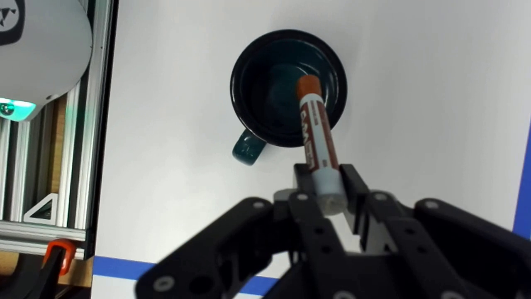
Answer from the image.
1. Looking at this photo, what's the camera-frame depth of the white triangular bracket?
Around 0.362m.
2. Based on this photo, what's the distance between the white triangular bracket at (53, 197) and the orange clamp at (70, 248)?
Around 0.064m.
